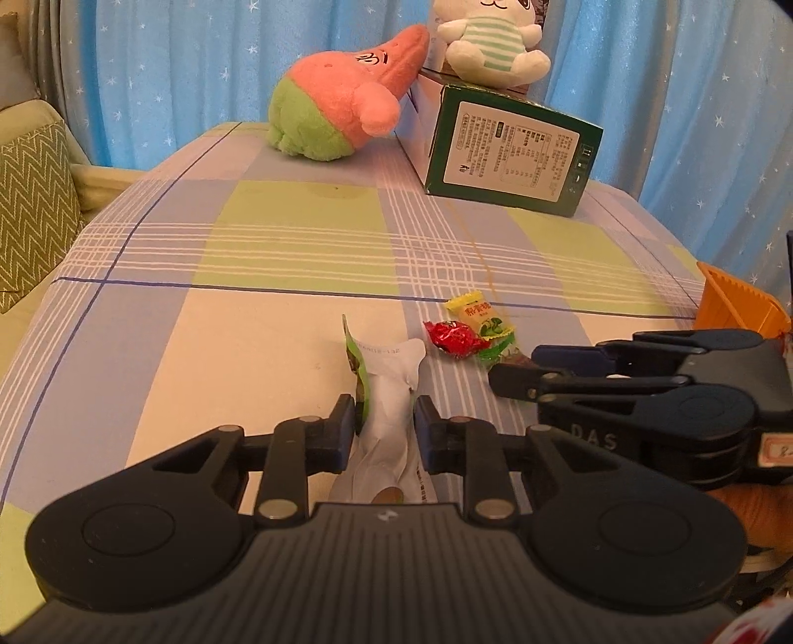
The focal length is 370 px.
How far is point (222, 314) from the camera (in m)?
0.217
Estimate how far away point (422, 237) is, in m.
0.318
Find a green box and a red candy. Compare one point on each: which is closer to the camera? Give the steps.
Green box: at (472, 141), depth ≈ 35.3 cm
Red candy: at (455, 338), depth ≈ 21.5 cm
Depths: 21.5 < 35.3
Closer: red candy
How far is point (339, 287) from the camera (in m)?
0.253
